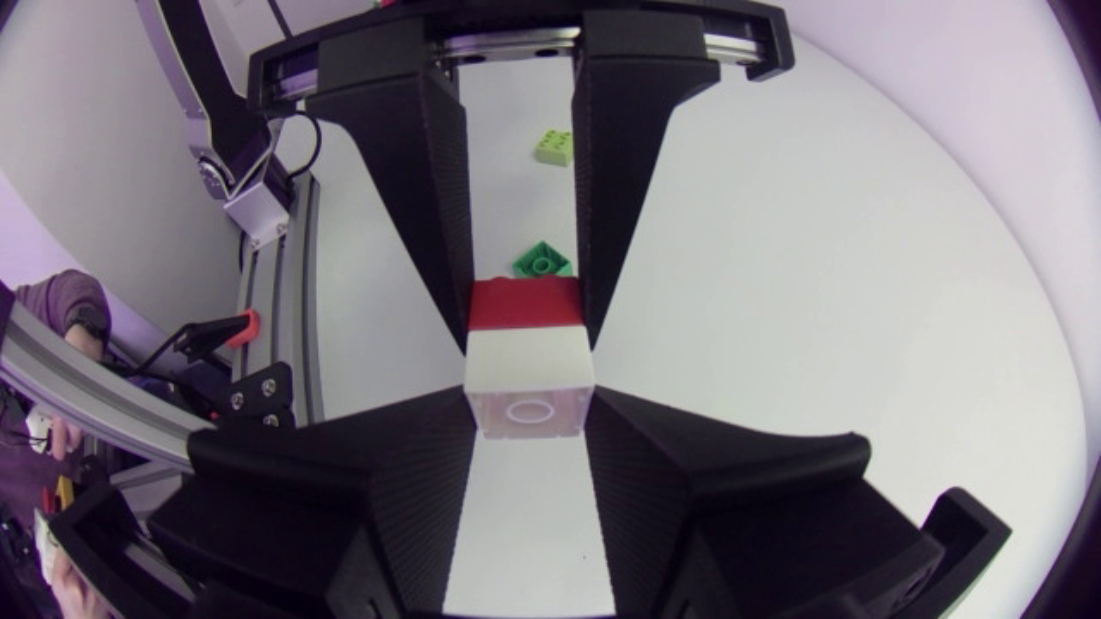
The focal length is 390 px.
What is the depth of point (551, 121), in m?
0.417
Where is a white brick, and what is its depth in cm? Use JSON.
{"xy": [528, 387], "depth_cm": 9.9}
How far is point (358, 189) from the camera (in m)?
0.414
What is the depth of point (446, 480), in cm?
7.5
